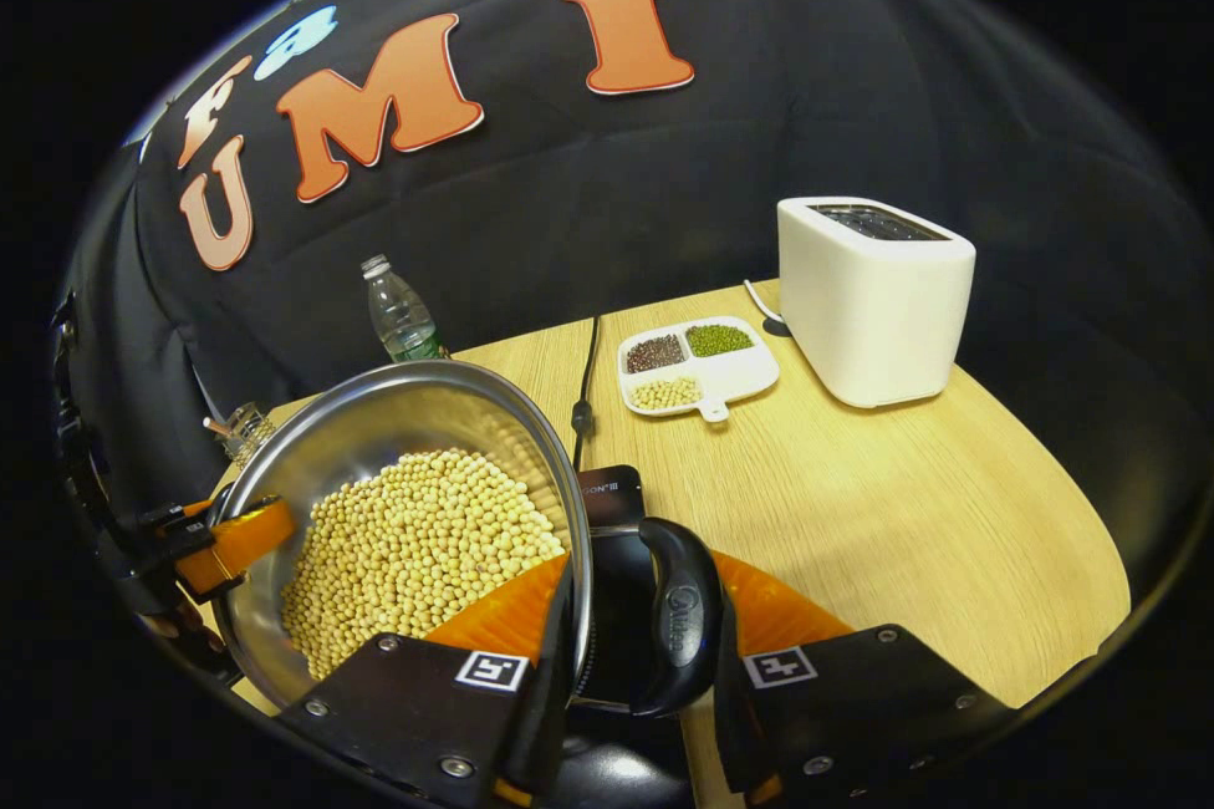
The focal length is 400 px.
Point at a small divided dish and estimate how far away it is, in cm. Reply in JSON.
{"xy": [736, 372], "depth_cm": 35.8}
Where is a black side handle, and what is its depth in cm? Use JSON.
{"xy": [687, 603], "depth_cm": 9.8}
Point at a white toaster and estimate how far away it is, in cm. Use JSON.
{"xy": [875, 266], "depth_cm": 21.2}
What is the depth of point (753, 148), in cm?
47.7
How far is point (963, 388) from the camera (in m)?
0.27
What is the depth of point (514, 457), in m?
0.20
